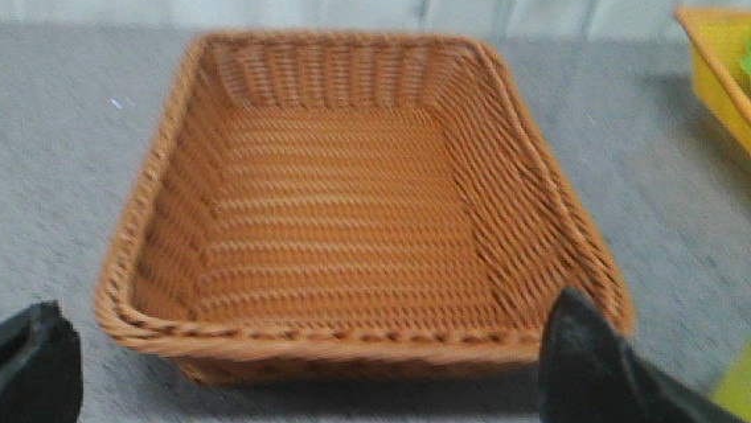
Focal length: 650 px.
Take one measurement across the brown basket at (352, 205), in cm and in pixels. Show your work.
Physical span ≈ 24.1 cm
Edges: (124, 210), (575, 198)
Apparent span = sqrt((575 - 124)^2 + (210 - 198)^2) = 451 px
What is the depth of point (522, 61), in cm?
67.4
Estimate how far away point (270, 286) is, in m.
0.371
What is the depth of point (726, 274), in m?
0.414
